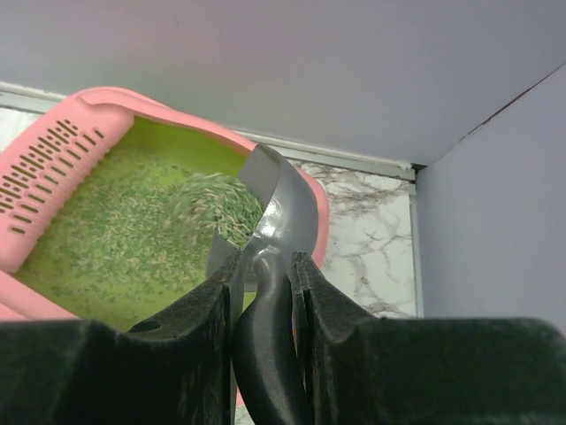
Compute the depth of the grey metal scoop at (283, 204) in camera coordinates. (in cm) 17.0 cm
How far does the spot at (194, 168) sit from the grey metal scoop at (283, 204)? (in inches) 13.8 in
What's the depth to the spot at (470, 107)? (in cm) 46.9 cm
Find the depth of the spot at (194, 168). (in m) 0.491 m
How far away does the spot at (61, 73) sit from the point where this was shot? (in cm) 45.4 cm
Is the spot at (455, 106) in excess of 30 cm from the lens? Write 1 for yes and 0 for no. 1
